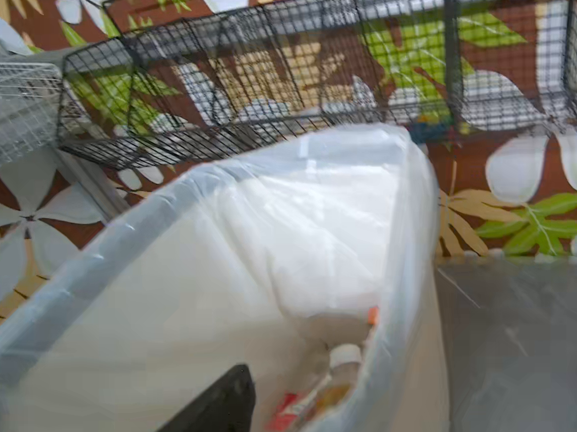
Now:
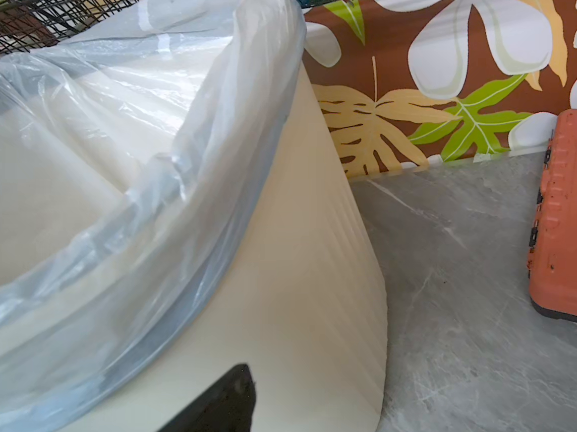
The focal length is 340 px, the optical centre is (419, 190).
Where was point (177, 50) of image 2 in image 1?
[320, 172]
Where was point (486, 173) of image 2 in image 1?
[549, 278]
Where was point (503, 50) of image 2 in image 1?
[575, 170]
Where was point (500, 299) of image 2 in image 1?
[562, 420]
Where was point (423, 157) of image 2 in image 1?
[485, 248]
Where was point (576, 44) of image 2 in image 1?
out of view
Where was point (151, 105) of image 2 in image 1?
[288, 207]
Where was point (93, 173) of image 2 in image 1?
[233, 255]
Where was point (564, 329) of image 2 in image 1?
out of view
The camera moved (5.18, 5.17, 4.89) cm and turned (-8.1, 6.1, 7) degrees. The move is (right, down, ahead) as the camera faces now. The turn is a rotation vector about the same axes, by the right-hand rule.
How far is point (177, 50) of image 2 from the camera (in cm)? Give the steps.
Same point in image 1: (320, 172)
Lens distortion: small, but non-square pixels can throw off triangulation
Depth: about 25.2 cm
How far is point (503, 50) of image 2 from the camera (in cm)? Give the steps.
Same point in image 1: (575, 170)
Lens distortion: small, but non-square pixels can throw off triangulation
Depth: about 44.0 cm
